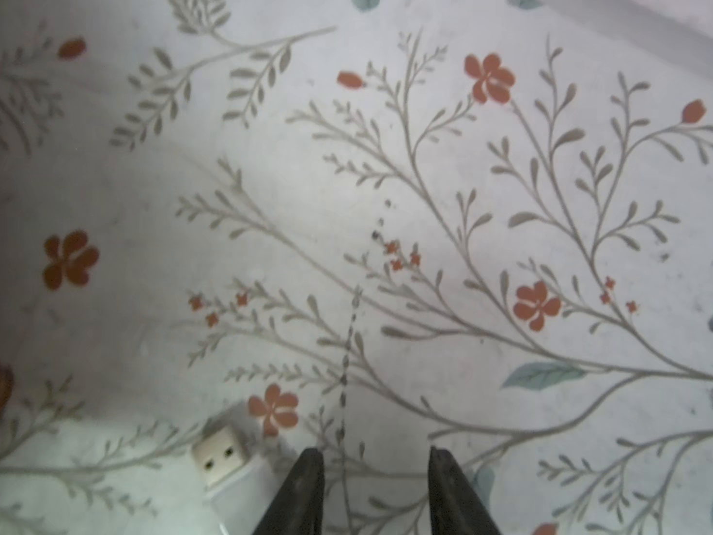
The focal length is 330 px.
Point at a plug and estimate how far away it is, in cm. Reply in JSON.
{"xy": [220, 455], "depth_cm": 9.6}
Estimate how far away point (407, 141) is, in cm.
11.1
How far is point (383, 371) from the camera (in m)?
0.10
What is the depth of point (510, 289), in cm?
11.0
